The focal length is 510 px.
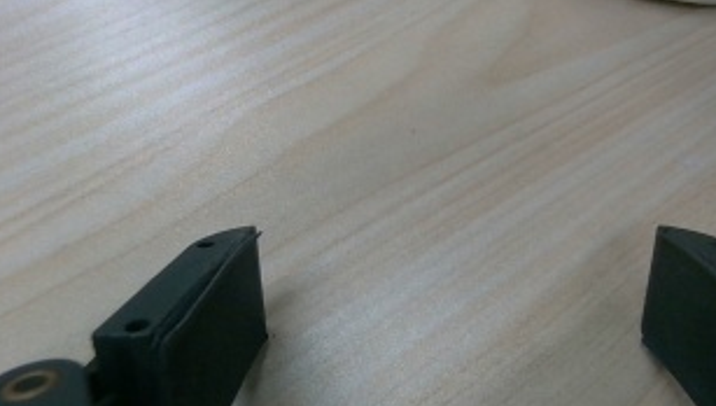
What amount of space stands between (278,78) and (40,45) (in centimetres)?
7.2

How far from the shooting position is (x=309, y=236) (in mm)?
116

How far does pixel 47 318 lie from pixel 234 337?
5.6cm

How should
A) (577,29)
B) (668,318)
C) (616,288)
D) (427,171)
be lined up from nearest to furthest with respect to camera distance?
(668,318) → (616,288) → (427,171) → (577,29)

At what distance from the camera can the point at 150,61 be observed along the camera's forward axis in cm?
15.0

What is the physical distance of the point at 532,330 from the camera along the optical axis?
101 mm

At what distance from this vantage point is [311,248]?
0.377ft

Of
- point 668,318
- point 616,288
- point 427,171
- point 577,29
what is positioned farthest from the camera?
point 577,29

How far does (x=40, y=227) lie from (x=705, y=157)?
6.34 inches

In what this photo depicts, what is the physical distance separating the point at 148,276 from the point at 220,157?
0.034 meters

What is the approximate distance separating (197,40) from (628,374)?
14.2 centimetres

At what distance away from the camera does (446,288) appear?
107mm

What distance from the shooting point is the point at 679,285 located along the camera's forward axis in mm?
75

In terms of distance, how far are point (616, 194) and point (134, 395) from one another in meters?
0.106

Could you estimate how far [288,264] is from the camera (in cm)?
11.3

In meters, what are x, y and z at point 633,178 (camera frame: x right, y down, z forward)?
(0.067, -0.006, 0.117)

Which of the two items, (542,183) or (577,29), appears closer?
(542,183)

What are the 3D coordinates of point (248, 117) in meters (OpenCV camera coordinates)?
(-0.028, -0.022, 0.137)

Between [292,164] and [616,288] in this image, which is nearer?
[616,288]

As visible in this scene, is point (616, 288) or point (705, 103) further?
point (705, 103)

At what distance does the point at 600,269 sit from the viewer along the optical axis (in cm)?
10.6

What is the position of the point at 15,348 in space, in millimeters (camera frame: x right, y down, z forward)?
(-69, 30, 108)

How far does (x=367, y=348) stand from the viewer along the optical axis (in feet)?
0.334
